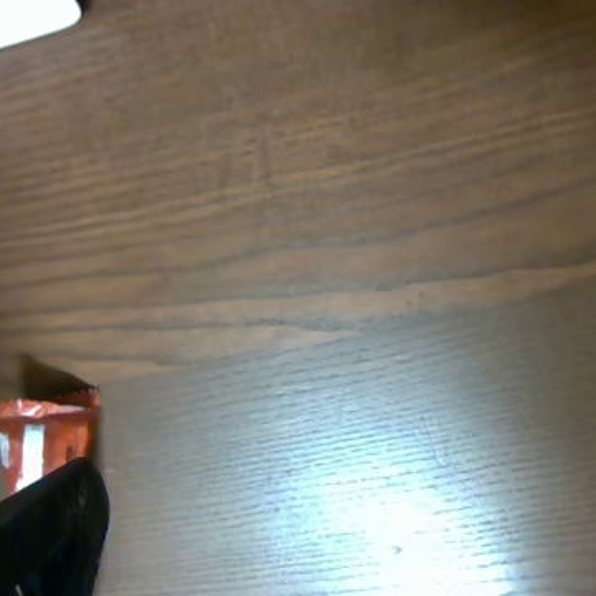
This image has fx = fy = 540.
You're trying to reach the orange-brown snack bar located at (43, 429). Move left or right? left
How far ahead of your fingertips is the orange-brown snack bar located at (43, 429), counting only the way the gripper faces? roughly 160 mm
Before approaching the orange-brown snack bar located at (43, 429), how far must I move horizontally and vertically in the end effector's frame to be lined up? 173 mm to the left / 115 mm down
